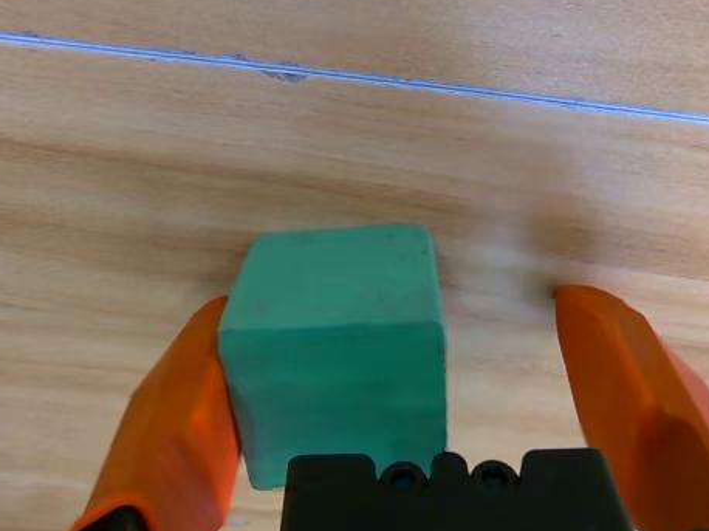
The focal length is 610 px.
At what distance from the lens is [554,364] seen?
0.156 m

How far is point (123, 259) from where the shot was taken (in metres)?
0.146

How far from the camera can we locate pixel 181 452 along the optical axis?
95 millimetres

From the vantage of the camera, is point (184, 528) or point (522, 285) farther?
point (522, 285)

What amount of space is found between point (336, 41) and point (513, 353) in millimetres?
87

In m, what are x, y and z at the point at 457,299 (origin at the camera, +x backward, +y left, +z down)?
(-0.148, -0.025, 0.008)

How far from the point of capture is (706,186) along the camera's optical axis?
132 millimetres

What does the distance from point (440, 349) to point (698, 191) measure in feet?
0.238

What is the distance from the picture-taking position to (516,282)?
0.145 m

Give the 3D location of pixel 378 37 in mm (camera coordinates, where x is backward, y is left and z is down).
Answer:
(-120, -5, -45)

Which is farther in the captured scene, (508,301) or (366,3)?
(508,301)

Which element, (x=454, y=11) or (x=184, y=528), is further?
(x=454, y=11)

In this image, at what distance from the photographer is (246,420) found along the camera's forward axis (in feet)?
0.379

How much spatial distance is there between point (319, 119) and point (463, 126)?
30 millimetres

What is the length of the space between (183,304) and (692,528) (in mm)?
116

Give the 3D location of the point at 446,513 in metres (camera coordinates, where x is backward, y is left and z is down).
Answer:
(-0.071, -0.011, 0.029)

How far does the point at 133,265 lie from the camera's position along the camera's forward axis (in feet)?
0.482

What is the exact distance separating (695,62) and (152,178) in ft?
0.380

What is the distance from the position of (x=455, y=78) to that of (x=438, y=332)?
0.053 m

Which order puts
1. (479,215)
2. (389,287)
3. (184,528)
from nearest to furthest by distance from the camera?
1. (184,528)
2. (389,287)
3. (479,215)

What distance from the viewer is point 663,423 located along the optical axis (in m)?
0.096

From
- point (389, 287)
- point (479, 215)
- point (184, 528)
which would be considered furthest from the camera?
point (479, 215)

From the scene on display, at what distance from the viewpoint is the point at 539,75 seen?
12.2cm
